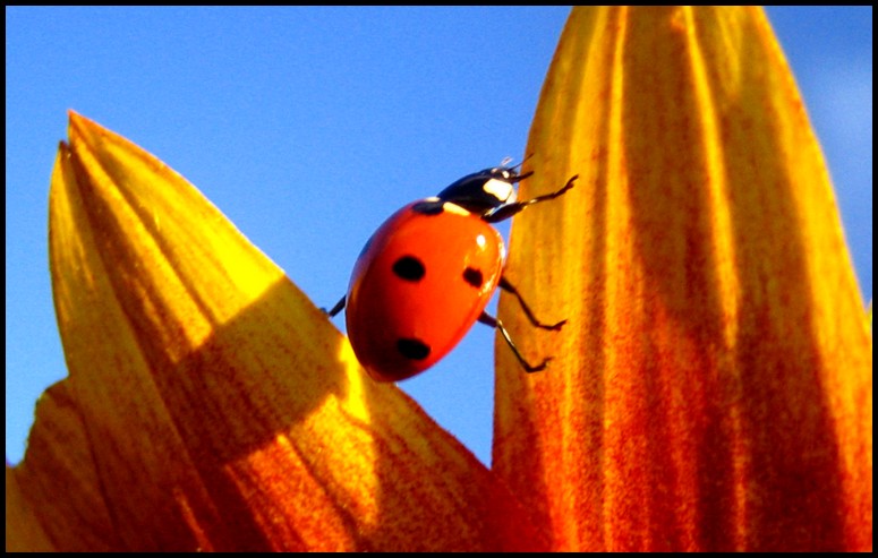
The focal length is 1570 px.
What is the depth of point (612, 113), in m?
0.044
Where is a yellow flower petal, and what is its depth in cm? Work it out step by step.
Location: (684, 302)
Edges: (657, 13), (712, 547)
Size in the image = sqrt((712 - 657)**2 + (547 - 13)**2) = 537 px
True size ~ 1.5 cm
Depth = focal length * true size / size in the image = 1570 * 1.5 / 537 = 4.4 cm
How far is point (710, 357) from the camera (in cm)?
4.3
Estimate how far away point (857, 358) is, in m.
0.042
